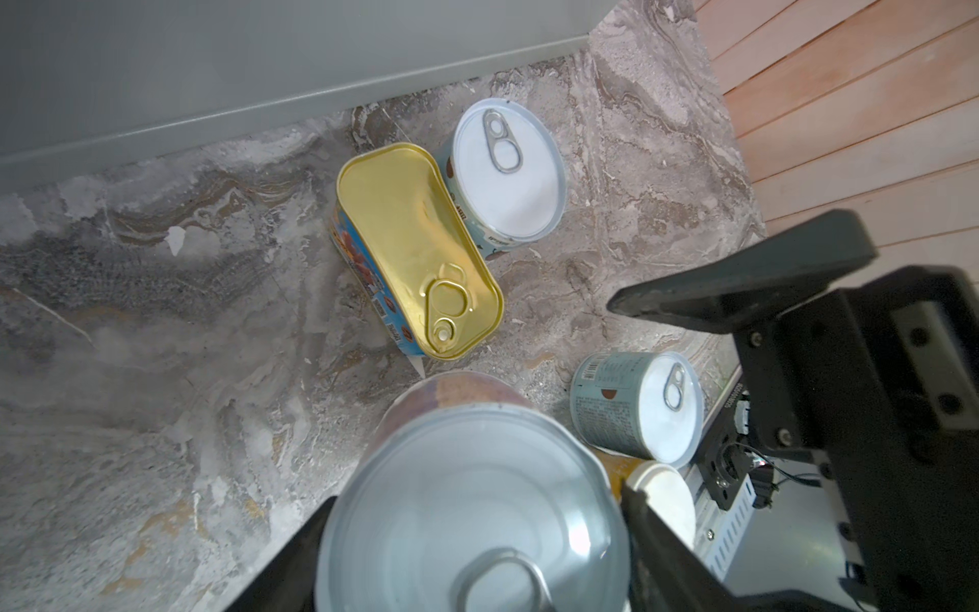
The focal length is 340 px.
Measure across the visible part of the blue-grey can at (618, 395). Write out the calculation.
Actual size: about 10.1 cm
Opposite edges: (571, 383), (704, 418)
Apparent size = sqrt((704 - 571)^2 + (418 - 383)^2) = 138 px
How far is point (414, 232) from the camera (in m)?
0.172
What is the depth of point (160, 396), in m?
0.154
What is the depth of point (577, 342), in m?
0.286
